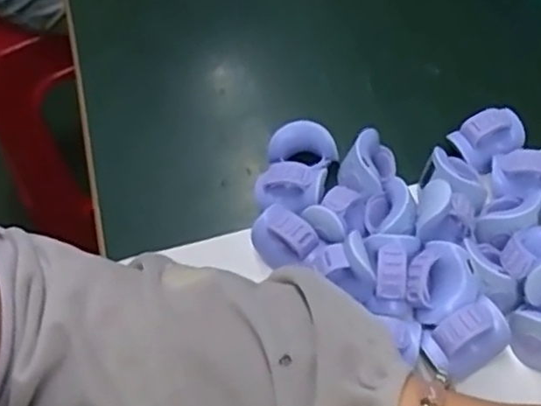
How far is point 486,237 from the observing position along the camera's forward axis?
337 mm

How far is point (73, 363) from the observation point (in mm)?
265

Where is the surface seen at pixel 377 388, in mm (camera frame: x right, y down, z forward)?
(42, 73, 250)

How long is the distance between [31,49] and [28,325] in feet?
2.390

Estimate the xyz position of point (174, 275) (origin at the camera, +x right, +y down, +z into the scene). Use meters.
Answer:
(-0.043, 0.033, 0.296)

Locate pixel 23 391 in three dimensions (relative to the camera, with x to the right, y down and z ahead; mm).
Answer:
(-100, 77, 271)

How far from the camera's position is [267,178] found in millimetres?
367

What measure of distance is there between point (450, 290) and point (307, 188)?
97mm

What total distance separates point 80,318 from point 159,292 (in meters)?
0.034

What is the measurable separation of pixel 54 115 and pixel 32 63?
0.101m

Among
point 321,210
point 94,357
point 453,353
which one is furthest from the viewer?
point 321,210

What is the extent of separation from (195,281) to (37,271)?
0.221 ft

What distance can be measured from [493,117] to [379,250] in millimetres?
112

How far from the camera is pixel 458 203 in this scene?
329 millimetres

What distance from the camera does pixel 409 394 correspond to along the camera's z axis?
255 mm

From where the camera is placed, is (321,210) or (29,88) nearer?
(321,210)

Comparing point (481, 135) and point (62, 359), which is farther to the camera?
point (481, 135)

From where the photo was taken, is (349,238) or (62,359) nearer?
(62,359)

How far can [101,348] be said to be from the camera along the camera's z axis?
26.7 centimetres

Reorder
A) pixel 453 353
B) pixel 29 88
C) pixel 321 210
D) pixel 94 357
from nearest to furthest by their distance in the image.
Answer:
pixel 94 357 → pixel 453 353 → pixel 321 210 → pixel 29 88

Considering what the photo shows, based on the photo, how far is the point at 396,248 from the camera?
326 millimetres

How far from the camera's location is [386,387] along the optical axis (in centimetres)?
25.2

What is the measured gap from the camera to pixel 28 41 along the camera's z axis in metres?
0.907
